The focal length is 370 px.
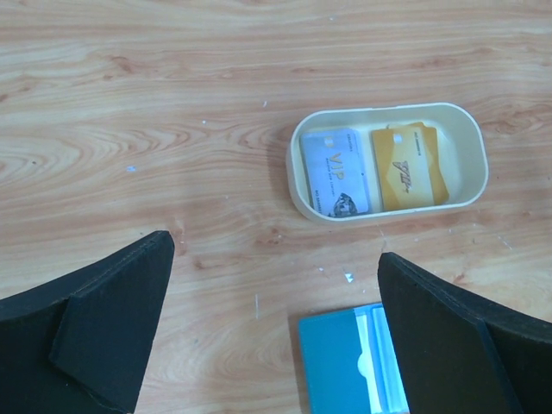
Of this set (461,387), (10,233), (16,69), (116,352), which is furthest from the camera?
(16,69)

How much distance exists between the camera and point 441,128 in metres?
0.39

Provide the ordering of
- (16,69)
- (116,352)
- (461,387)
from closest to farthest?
1. (461,387)
2. (116,352)
3. (16,69)

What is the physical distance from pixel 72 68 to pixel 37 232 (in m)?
0.16

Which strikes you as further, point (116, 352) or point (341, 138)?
point (341, 138)

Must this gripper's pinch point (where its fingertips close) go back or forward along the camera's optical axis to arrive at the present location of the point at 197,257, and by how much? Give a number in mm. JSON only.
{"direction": "forward", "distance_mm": 198}

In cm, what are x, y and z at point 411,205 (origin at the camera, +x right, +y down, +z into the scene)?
(13.7, -0.1, 37.7)

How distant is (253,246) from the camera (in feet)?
1.17

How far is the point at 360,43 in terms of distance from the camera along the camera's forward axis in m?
0.41

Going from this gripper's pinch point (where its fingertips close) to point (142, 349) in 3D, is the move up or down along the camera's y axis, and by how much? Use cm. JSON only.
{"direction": "down", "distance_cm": 3.2}

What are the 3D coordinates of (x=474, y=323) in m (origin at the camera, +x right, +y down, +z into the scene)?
(0.045, 0.026, 0.083)

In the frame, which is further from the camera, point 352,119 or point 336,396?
point 352,119

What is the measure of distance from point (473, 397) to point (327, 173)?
295mm

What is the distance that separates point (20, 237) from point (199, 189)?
0.17 m

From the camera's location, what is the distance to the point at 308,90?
1.279 ft

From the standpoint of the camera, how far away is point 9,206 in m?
0.33

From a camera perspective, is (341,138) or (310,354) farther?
(341,138)

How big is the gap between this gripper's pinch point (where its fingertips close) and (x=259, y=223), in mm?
212

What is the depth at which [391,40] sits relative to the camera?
1.356 ft

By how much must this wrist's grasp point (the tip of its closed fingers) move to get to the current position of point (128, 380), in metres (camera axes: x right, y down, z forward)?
(-0.049, 0.041, -0.021)

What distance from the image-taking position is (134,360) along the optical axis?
5.20 inches

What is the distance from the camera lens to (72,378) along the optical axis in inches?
3.58

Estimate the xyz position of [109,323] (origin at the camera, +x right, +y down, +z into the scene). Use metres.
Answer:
(-0.050, 0.035, 0.111)

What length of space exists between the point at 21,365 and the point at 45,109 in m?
0.35

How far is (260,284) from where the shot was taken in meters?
0.35

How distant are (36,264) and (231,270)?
0.568ft

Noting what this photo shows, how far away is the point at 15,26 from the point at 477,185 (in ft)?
1.56
